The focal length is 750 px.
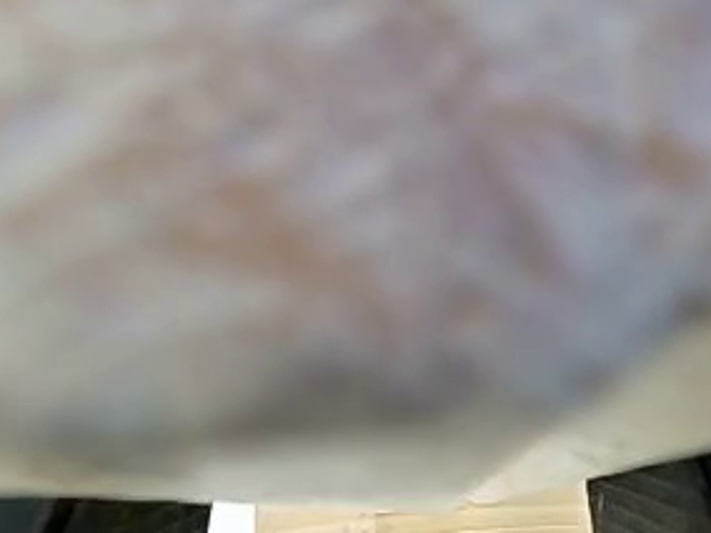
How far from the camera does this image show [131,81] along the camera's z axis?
69 mm

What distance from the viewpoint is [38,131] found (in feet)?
0.217

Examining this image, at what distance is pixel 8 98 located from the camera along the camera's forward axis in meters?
0.068

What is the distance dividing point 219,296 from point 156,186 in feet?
0.040

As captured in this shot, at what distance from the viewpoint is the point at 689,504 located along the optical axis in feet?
0.205

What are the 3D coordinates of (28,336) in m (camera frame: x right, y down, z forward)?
(-0.023, 0.005, 0.056)

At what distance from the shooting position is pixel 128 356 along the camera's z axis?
2.18 inches

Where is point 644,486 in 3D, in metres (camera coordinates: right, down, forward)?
(0.027, 0.020, 0.070)

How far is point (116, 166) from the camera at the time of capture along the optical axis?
6.4cm

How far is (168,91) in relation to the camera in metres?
0.069

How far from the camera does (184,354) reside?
5.6 centimetres

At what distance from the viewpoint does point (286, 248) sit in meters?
0.058

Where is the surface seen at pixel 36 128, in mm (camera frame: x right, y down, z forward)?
(-27, -12, 66)
